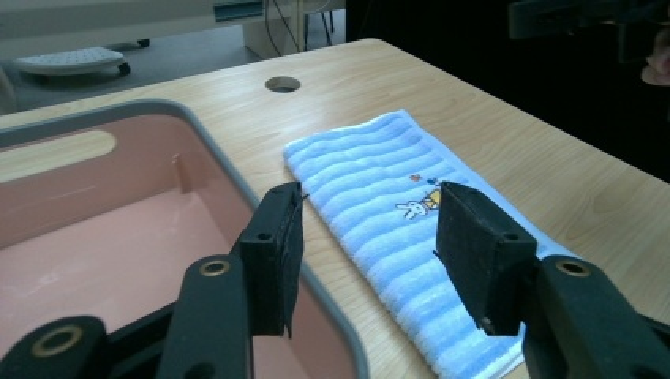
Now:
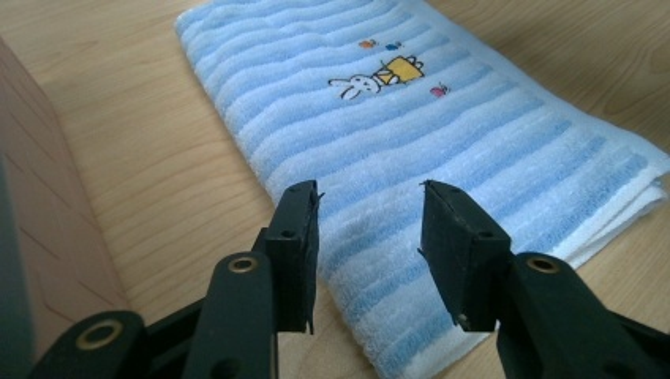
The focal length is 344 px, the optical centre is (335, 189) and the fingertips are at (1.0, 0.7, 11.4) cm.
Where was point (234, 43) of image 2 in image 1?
[330, 171]
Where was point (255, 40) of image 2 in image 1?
[343, 170]
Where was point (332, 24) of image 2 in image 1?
[390, 160]
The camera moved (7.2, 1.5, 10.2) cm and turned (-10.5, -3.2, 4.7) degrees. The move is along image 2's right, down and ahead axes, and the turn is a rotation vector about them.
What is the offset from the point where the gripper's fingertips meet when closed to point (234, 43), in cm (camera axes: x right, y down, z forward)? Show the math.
Match in image 1: (330, 171)
Lens distortion: small
Without the rotation = (330, 171) rotated by (10.5, 3.2, -4.7) degrees = (345, 106)
Disparity in x = 345 - 234 = 111 px
Pixels from centre = 345 - 335 = 10 px
Depth = (focal length * move right - pixels from centre * move ahead) / disparity = (344 * 7.2 - 10 * 10.2) / 111 = (2476.8 - 102) / 111 = 2374.8 / 111 = 21.4 cm
Right of the camera = (x - centre x) * depth / focal length = (234 - 335) * 21.4 / 344 = -6.3 cm
Down from the camera = (y - centre y) * depth / focal length = (43 - 189) * 21.4 / 344 = -9.1 cm
Offset = (right, down, depth) - fingertips = (-6.3, -9.1, 21.4) - (1.0, 0.7, 11.4) = (-7.3, -9.8, 10.0) cm
Between the fingers? no
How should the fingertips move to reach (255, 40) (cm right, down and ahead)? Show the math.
Match in image 1: (343, 170)
Lens distortion: small
Without the rotation = (343, 170) rotated by (10.5, 3.2, -4.7) degrees = (359, 104)
Disparity in x = 359 - 255 = 104 px
Pixels from centre = 359 - 335 = 24 px
Depth = (focal length * move right - pixels from centre * move ahead) / disparity = (344 * 7.2 - 24 * 10.2) / 104 = (2476.8 - 244.8) / 104 = 2232 / 104 = 21.5 cm
Right of the camera = (x - centre x) * depth / focal length = (255 - 335) * 21.5 / 344 = -5.0 cm
Down from the camera = (y - centre y) * depth / focal length = (40 - 189) * 21.5 / 344 = -9.3 cm
Offset = (right, down, depth) - fingertips = (-5.0, -9.3, 21.5) - (1.0, 0.7, 11.4) = (-6.0, -10.0, 10.1) cm
Between the fingers? no
